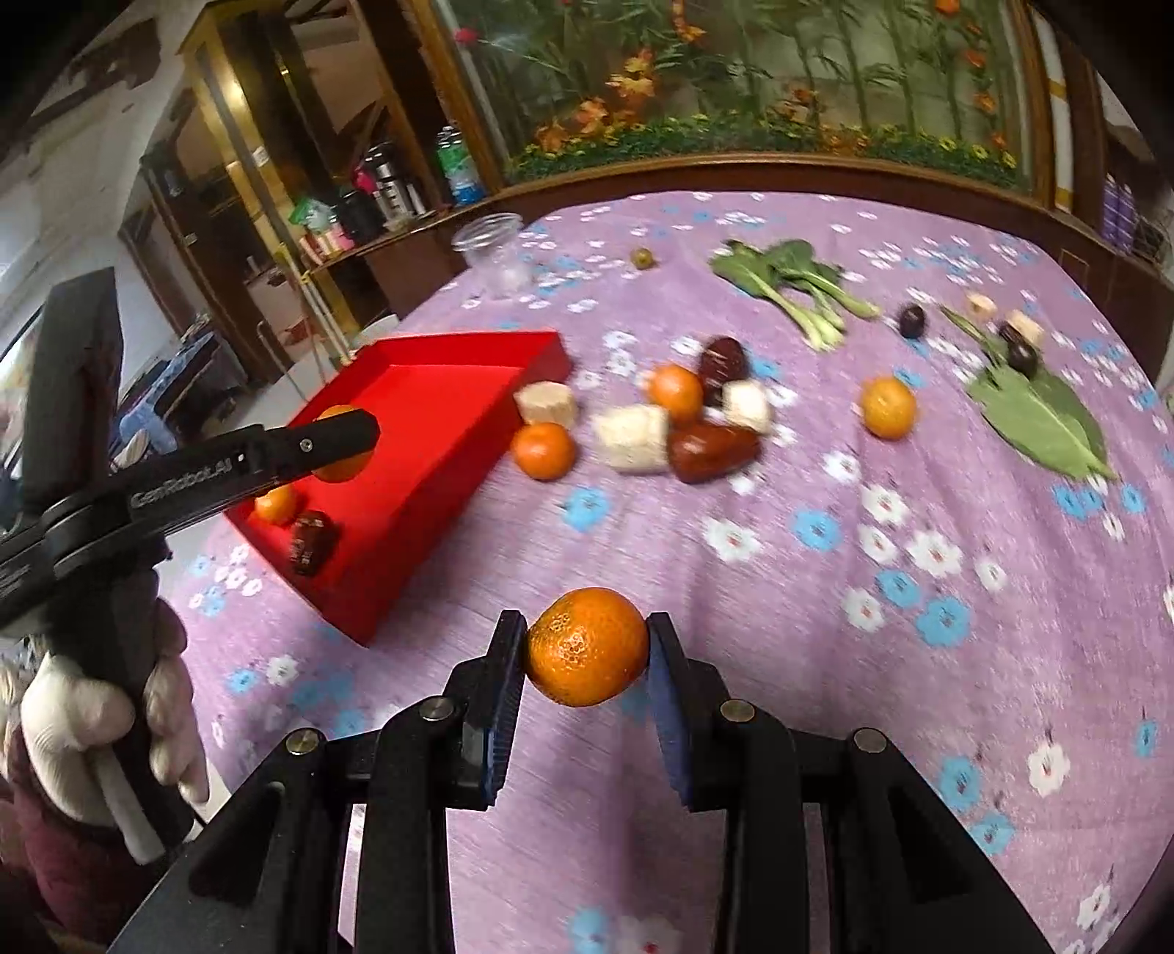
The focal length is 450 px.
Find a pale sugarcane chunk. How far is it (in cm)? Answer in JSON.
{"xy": [545, 402], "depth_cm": 26.3}
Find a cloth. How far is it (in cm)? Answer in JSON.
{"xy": [520, 528], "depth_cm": 23.4}
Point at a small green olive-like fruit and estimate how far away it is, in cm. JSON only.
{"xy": [643, 257], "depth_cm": 40.4}
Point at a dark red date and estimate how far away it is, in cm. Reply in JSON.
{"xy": [312, 541], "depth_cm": 24.9}
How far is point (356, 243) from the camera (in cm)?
142.8
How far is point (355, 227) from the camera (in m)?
1.353
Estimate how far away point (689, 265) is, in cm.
39.3
